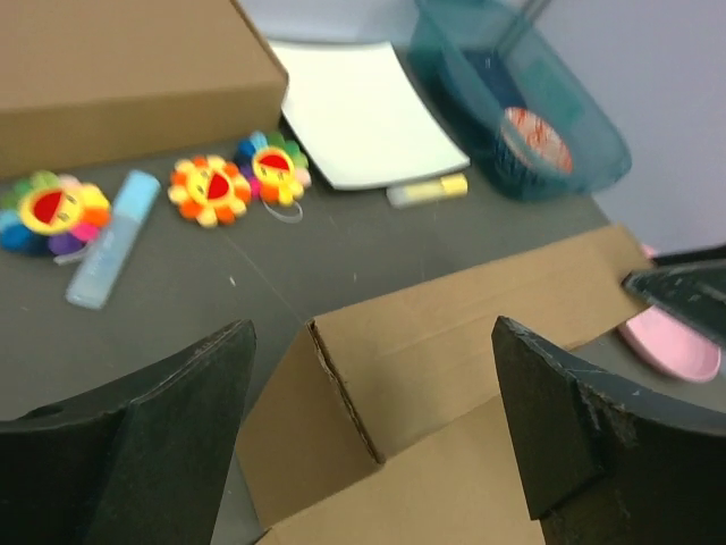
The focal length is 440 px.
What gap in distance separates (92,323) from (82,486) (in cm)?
28.0

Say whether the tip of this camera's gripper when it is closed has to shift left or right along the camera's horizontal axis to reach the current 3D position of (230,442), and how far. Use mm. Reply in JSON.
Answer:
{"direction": "left", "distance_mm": 41}

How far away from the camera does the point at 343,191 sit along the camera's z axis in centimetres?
46.4

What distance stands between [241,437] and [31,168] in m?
0.253

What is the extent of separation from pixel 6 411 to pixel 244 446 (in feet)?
0.459

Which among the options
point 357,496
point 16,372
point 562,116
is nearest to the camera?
point 16,372

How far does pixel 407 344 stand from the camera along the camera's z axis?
184mm

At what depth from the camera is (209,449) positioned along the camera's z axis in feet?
0.365

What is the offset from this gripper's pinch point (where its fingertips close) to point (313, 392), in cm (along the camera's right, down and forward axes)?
(-2.4, 3.0, 3.3)

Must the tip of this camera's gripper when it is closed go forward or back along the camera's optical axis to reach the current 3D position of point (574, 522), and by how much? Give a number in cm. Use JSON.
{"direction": "back", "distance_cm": 6.0}

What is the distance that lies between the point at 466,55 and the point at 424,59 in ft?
0.315

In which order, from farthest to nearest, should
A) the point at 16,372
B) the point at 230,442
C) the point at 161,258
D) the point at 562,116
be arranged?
the point at 562,116
the point at 161,258
the point at 16,372
the point at 230,442

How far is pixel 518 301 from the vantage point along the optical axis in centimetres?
22.7

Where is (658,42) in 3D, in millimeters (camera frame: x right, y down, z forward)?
(414, -330, 626)

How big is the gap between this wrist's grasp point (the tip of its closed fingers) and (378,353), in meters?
0.030

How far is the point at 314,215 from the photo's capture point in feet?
1.419

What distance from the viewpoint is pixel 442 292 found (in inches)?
8.16

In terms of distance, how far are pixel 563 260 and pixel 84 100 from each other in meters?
0.342

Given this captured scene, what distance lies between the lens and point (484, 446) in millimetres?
386

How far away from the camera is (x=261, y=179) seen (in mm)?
407

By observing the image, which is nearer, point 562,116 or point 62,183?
point 62,183

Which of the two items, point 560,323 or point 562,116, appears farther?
point 562,116

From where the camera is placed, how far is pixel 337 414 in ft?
0.556

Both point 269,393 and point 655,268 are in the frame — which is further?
point 655,268

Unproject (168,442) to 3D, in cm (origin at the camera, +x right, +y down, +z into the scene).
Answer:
(-4.1, 3.5, 9.0)

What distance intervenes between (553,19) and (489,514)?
758mm

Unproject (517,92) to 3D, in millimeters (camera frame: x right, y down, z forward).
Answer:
(236, -286, 697)
